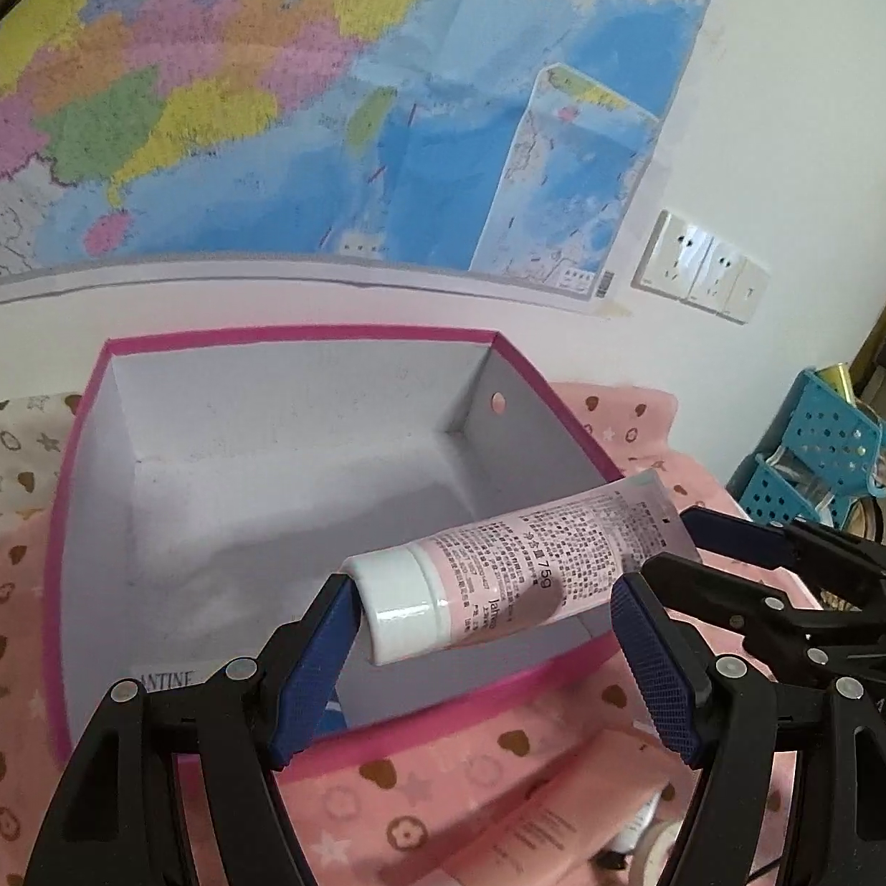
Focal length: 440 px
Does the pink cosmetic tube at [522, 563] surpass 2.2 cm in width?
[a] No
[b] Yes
[b]
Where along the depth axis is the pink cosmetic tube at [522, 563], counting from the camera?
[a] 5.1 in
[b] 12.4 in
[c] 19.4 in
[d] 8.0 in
[a]
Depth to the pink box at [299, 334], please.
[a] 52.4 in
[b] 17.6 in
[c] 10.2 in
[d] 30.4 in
[c]
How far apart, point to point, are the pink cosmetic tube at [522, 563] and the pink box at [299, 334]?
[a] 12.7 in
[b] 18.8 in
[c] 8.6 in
[c]
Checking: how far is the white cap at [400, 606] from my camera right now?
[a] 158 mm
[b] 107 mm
[b]
